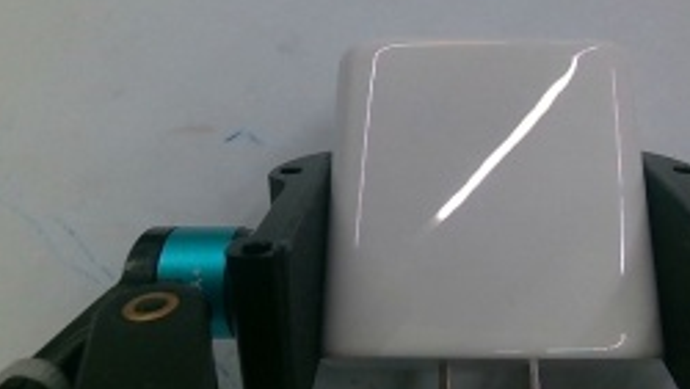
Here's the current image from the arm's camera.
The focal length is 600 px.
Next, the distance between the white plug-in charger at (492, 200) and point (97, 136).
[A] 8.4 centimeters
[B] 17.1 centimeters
[A]
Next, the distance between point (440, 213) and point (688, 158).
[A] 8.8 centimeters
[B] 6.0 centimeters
[B]
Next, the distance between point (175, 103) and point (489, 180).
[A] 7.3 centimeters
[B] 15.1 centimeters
[A]
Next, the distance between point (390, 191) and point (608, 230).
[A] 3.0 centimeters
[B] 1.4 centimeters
[A]
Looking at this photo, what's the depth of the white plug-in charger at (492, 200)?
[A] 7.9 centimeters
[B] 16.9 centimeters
[A]
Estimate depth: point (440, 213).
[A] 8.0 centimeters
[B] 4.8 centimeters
[A]
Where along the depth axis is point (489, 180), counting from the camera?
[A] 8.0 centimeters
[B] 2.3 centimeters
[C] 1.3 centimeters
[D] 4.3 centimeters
[A]
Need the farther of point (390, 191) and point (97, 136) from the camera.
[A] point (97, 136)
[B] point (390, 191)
[A]
